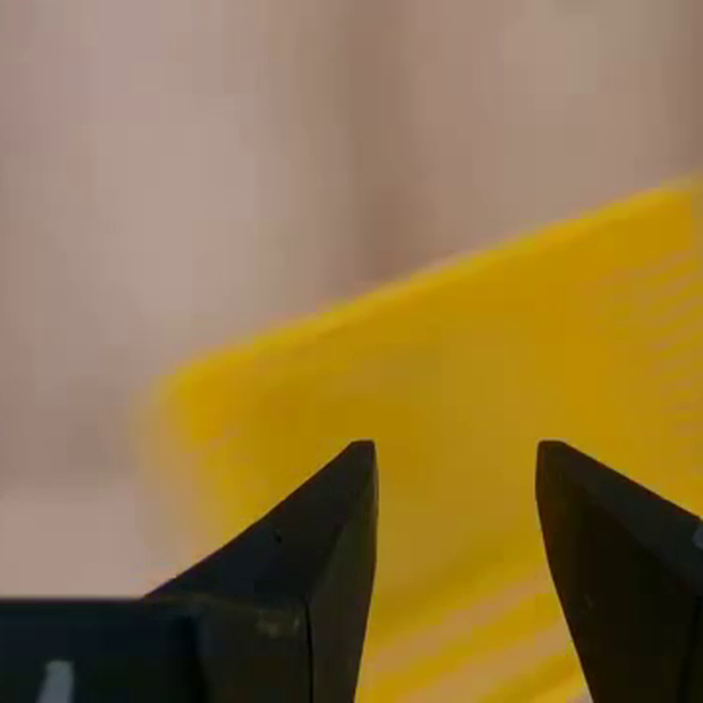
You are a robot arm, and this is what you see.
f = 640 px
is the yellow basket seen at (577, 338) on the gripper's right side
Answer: yes
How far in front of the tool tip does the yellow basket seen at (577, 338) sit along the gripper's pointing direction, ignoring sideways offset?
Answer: about 11.6 centimeters
